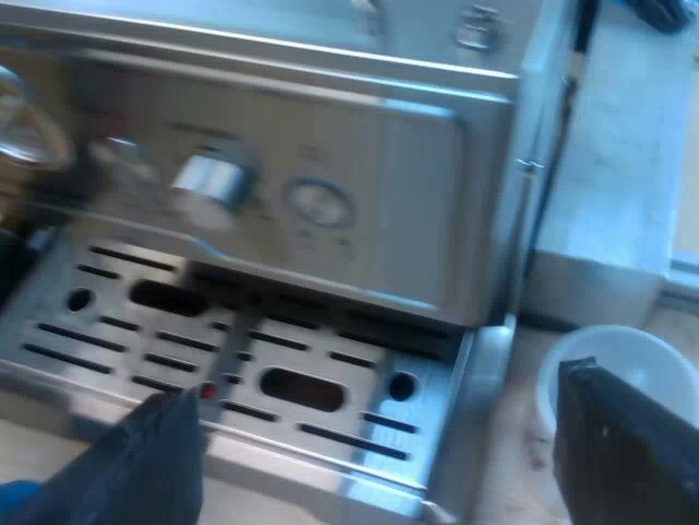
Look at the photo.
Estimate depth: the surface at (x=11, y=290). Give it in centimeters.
45.3 cm

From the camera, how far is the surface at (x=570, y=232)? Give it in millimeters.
416 mm

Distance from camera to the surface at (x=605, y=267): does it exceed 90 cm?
no

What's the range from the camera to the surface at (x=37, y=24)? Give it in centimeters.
26.0 cm

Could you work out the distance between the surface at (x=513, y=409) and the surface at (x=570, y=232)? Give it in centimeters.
11.9 cm

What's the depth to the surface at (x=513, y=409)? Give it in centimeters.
43.5 cm

